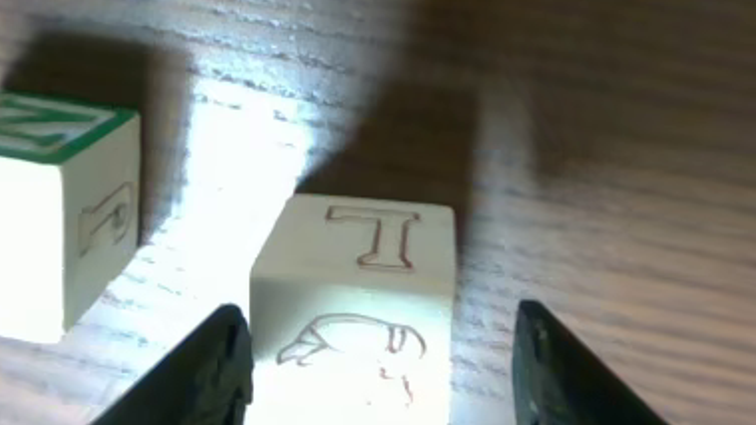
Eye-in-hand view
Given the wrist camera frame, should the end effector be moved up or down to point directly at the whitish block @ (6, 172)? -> Up
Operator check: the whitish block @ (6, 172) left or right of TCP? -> Left
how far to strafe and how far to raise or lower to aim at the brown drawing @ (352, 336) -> Left by 3 mm; up by 5 mm
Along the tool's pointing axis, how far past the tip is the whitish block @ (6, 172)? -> 10 mm
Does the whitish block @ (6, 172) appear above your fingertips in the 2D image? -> Yes
